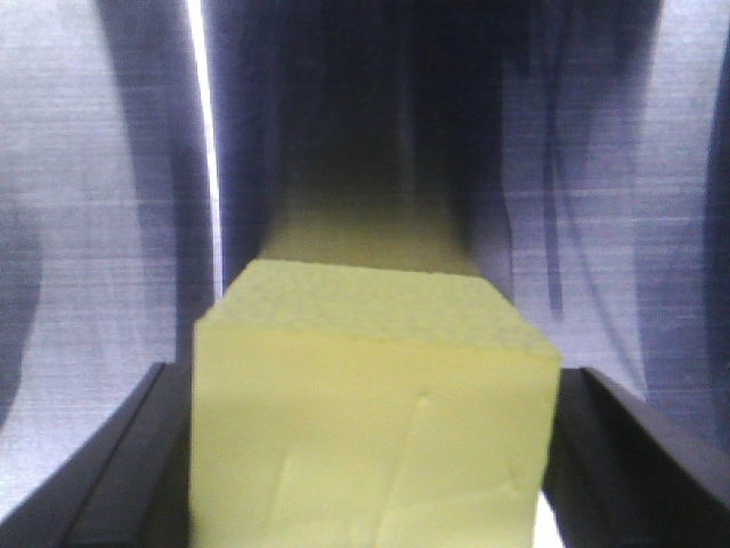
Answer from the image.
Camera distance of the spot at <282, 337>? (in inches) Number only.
3.3
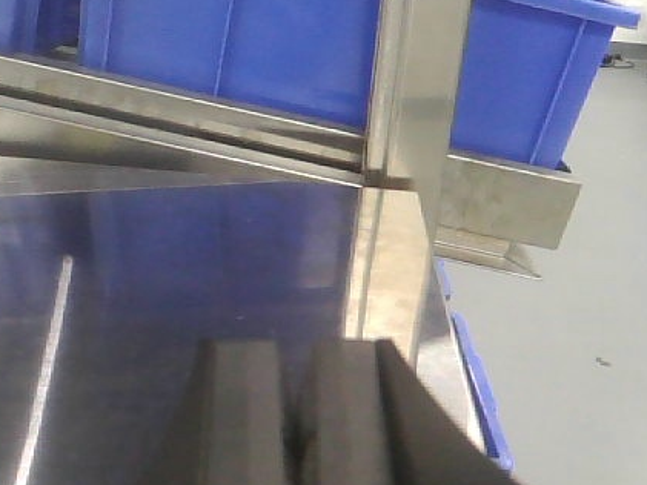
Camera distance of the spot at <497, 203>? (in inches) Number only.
26.8
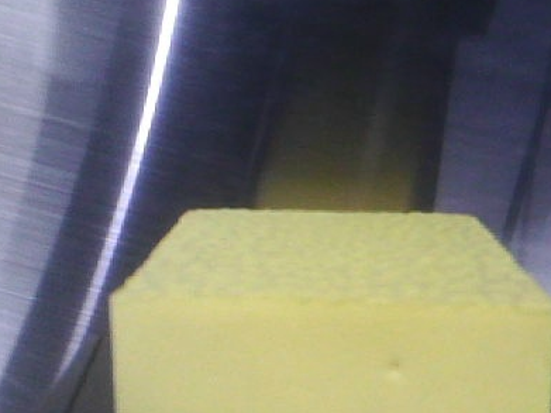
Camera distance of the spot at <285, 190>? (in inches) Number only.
7.9
